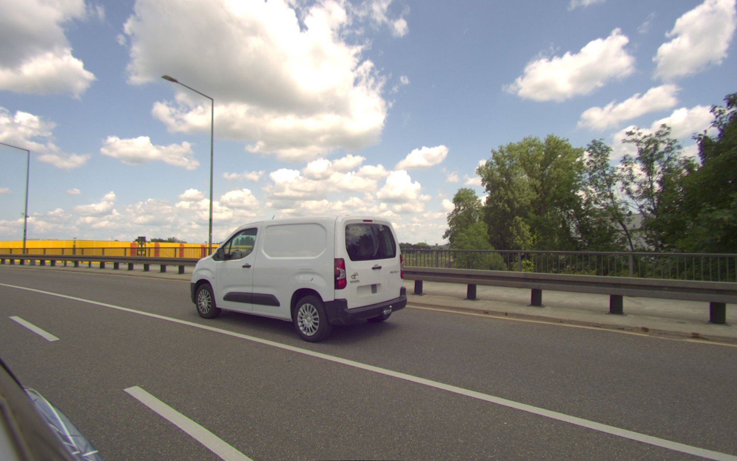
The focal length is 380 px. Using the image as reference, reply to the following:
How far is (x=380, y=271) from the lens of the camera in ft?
15.2

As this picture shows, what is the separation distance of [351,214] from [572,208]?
3280 cm

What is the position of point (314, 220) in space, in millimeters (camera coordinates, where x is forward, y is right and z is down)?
(5534, -698, -122)

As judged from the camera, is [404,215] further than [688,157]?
No

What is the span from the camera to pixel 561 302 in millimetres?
7943

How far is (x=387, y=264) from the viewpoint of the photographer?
15.1ft

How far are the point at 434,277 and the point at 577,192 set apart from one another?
36.9 m

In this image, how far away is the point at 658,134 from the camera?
3061 cm

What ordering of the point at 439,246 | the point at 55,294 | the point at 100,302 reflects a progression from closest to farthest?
1. the point at 439,246
2. the point at 100,302
3. the point at 55,294

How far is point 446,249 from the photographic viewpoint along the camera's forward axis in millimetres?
5953

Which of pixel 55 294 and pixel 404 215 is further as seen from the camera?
pixel 55 294

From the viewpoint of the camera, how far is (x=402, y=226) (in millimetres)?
4634

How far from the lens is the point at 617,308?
7.21m

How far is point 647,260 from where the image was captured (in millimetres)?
31460

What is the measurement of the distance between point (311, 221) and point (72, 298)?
8.35 m

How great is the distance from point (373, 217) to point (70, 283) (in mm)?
13881

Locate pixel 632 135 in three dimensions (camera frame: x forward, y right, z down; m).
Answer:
(32.26, 22.72, -7.70)

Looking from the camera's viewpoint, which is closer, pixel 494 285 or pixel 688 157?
pixel 494 285

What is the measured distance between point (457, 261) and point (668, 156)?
31860 mm

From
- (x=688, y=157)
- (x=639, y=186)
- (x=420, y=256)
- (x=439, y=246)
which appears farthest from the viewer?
(x=639, y=186)

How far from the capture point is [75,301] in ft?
31.4

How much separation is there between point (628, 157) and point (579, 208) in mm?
5763

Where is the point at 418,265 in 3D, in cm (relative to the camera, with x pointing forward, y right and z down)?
(465, 67, 42)
